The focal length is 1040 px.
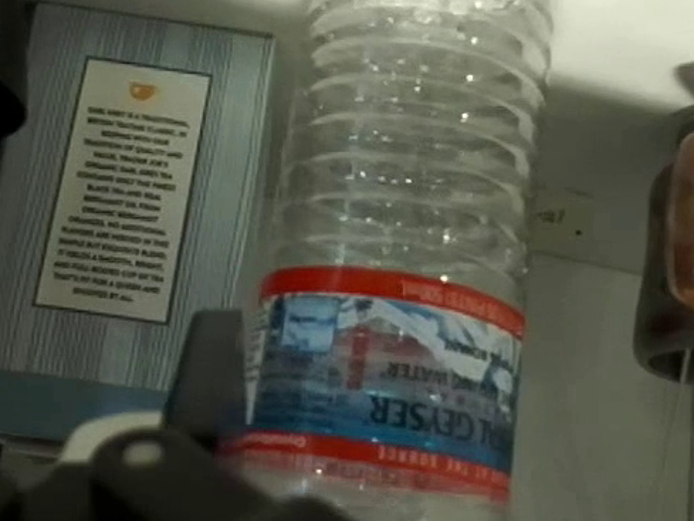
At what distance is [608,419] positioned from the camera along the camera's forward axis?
0.509 metres

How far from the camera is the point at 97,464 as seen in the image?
11.4 centimetres

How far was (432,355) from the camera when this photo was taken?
0.215 metres

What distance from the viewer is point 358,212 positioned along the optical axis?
0.225 metres

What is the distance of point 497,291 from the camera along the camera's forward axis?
22.7 cm

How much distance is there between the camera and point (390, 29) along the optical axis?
23.9 cm

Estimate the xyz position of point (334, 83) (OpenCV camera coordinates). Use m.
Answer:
(-0.003, -0.041, 0.238)

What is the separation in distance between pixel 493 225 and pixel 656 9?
0.301 feet

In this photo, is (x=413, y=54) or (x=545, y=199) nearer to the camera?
(x=413, y=54)

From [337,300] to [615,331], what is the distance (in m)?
0.330

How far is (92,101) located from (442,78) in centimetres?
12.3

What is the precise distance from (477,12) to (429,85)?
0.079ft

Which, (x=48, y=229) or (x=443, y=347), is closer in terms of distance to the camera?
(x=443, y=347)

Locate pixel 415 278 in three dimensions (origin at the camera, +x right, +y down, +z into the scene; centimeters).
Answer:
(1.4, 0.4, 21.9)

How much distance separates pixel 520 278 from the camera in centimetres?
23.7

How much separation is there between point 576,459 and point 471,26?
309mm

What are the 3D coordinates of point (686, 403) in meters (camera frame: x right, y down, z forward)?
(0.168, 0.071, 0.522)

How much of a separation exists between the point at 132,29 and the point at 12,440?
0.127 meters

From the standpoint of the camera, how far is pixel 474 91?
0.239 meters

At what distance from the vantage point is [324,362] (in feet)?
0.707

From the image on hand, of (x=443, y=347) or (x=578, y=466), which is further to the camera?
(x=578, y=466)

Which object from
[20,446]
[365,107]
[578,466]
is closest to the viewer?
[365,107]

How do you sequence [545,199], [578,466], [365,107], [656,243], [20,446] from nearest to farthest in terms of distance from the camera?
[365,107]
[20,446]
[656,243]
[545,199]
[578,466]
